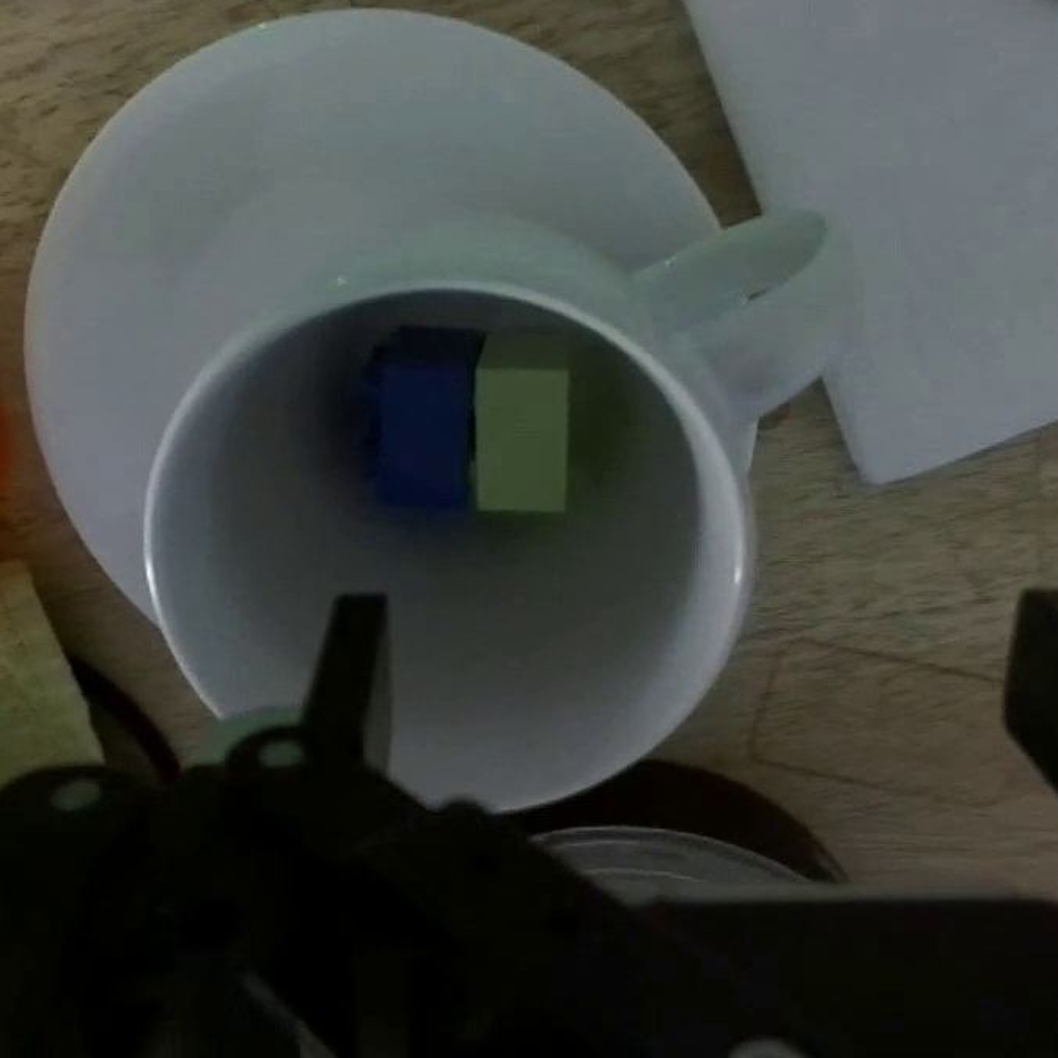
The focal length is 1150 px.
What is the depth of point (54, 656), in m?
0.303
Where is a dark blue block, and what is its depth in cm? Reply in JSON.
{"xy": [422, 422], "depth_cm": 23.9}
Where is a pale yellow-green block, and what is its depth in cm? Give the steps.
Position in the image: (525, 426)
Opposite edges: (519, 513), (523, 336)
Span in pixels = √((523 - 519)² + (513 - 336)²) = 177 px
Actual span ≈ 3.8 cm
Distance = focal length × actual span / span in pixels = 1150 × 3.8 / 177 = 24.7 cm
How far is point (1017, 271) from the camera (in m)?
0.259
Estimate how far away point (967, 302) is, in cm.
26.2
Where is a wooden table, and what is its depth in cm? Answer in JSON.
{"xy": [915, 557], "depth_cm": 29.3}
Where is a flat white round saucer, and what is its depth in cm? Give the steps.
Position in the image: (351, 115)
Opposite edges: (35, 429), (566, 64)
Span in pixels = √((566 - 35)² + (429 - 64)²) = 644 px
Actual span ≈ 15.0 cm
Distance = focal length × actual span / span in pixels = 1150 × 15.0 / 644 = 26.8 cm
